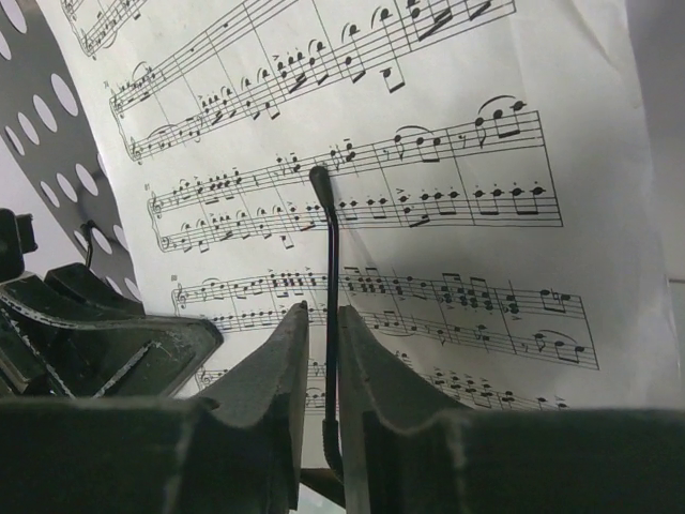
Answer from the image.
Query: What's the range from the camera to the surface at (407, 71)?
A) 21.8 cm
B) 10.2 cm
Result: B
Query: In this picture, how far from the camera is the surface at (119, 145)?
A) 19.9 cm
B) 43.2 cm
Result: A
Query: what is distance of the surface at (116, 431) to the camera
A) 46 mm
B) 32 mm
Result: B
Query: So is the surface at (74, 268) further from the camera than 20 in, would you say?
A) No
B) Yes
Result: A
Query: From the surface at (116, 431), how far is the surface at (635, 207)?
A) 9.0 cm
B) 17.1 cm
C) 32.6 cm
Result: A
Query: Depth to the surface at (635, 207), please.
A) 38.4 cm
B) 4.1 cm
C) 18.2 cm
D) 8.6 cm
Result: D
